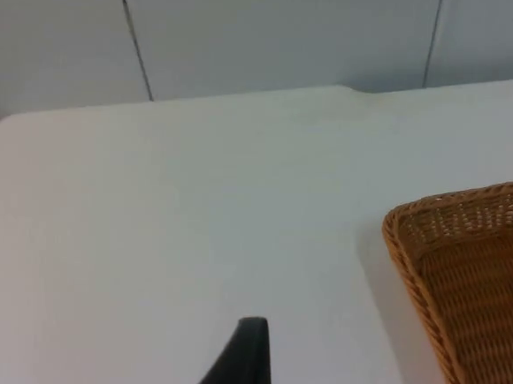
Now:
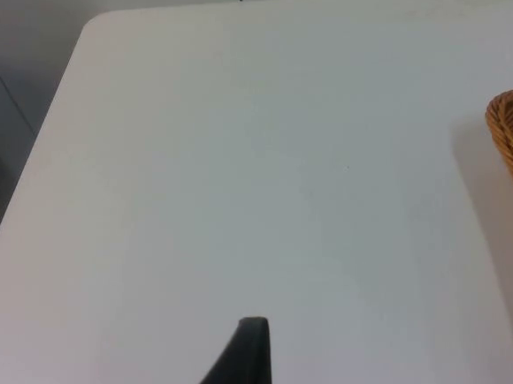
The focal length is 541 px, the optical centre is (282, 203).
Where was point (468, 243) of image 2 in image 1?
[375, 353]
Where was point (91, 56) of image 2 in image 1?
[1, 166]
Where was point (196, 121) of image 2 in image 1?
[113, 235]
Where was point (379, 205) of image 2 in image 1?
[294, 317]
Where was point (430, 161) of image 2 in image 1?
[338, 267]
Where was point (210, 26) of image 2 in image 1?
[124, 129]
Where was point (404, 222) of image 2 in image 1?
[317, 334]
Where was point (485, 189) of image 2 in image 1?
[387, 295]
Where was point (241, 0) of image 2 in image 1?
[153, 100]
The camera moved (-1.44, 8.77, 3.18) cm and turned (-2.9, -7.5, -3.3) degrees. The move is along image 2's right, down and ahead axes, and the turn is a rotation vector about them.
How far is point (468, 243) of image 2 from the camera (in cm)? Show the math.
Same point in image 1: (375, 353)
Lens distortion: small
Without the rotation = (375, 353) rotated by (2.9, 7.5, 3.3) degrees = (440, 335)
Disparity in y = 335 - 243 = 92 px
Pixels from centre = 335 - 203 = 132 px
Depth = (focal length * move down - pixels from centre * move ahead) / disparity = (541 * 8.77 - 132 * 3.18) / 92 = (4744.57 - 419.76) / 92 = 4324.81 / 92 = 47.0 cm
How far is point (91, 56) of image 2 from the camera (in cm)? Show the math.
Same point in image 1: (1, 166)
Lens distortion: small
Without the rotation = (1, 166) rotated by (2.9, 7.5, 3.3) degrees = (88, 128)
Disparity in y = 128 - 56 = 72 px
Pixels from centre = 128 - 203 = -75 px
Depth = (focal length * move down - pixels from centre * move ahead) / disparity = (541 * 8.77 - (-75) * 3.18) / 72 = (4744.57 - (-238.5)) / 72 = 4983.07 / 72 = 69.2 cm
